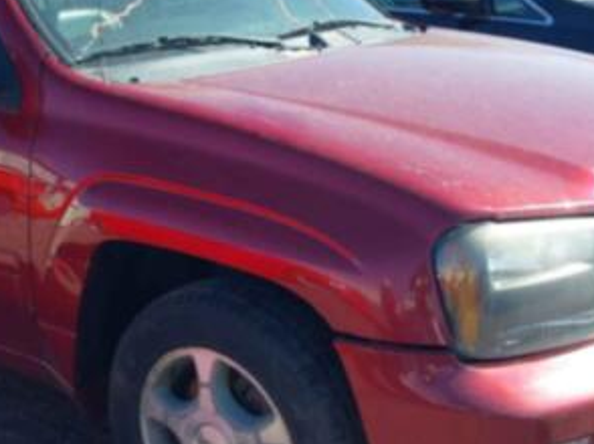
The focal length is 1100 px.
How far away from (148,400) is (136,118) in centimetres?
76

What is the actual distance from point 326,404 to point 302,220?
0.43 metres

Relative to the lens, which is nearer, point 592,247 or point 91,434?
point 592,247

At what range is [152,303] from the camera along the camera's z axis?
2893 mm

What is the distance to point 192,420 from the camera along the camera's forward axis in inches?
113

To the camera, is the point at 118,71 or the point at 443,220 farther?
the point at 118,71

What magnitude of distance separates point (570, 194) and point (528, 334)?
13.2 inches

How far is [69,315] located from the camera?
10.1 ft

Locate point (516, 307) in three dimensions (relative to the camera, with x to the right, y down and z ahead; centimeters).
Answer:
(47, 19, 244)

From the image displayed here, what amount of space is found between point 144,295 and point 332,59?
0.94 m

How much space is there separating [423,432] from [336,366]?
277mm

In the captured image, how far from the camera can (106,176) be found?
9.41 feet

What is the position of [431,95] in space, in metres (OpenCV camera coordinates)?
(0.37, -0.35, 3.07)

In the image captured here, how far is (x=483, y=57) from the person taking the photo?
3.65 metres

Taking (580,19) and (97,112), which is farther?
(580,19)

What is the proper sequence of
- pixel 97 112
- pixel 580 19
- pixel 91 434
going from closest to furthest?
pixel 97 112
pixel 91 434
pixel 580 19

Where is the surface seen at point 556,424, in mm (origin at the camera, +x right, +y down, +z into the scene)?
(548, 431, 2390)

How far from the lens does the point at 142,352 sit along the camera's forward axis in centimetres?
289

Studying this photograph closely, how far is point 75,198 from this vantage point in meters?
2.93

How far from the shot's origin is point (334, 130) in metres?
2.71

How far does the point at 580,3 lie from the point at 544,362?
393 centimetres

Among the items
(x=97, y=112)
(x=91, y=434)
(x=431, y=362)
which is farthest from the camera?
(x=91, y=434)

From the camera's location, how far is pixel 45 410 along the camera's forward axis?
3.99 metres
